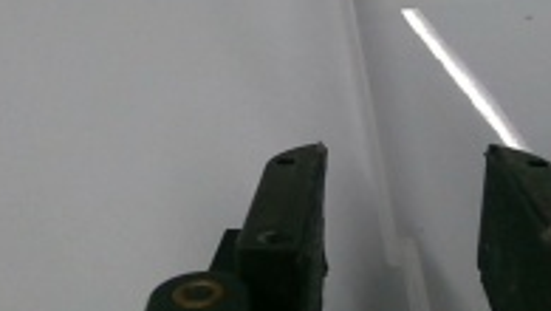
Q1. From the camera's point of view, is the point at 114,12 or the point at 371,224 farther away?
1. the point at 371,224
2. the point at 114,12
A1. 2

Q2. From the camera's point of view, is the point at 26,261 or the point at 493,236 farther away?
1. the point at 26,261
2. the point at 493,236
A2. 1

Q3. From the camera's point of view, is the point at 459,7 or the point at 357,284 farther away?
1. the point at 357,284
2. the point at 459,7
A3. 2

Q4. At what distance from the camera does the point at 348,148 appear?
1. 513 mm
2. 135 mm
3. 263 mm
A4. 2

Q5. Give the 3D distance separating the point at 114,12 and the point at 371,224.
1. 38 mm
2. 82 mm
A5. 2

